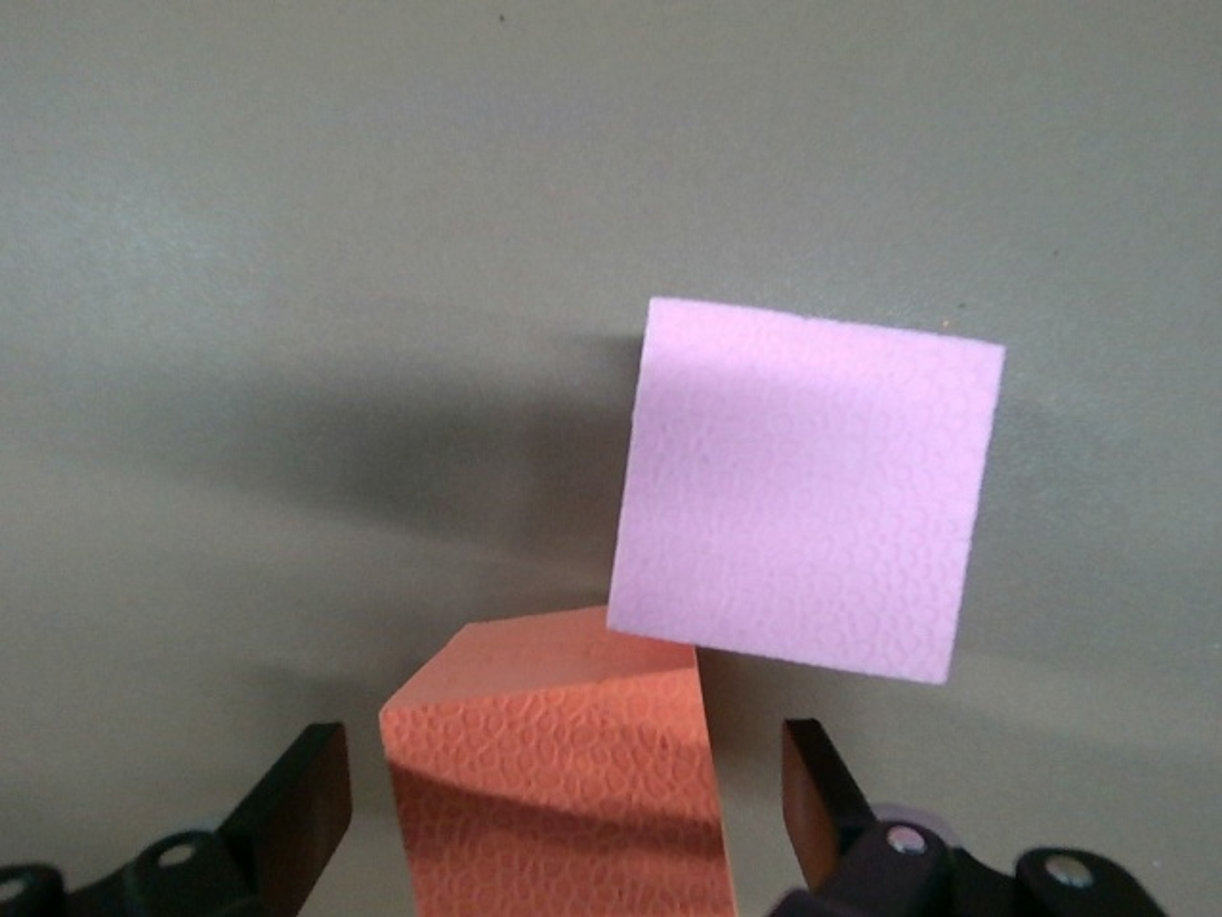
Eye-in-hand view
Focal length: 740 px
Q: Would shoving the pink block at (808,449) leftward bring it closer to the middle of the picture?
A: yes
Q: If this image were mirrored left-to-right, would the orange block at (548,755) then be to the left or right of the pink block at (808,449)?
A: right
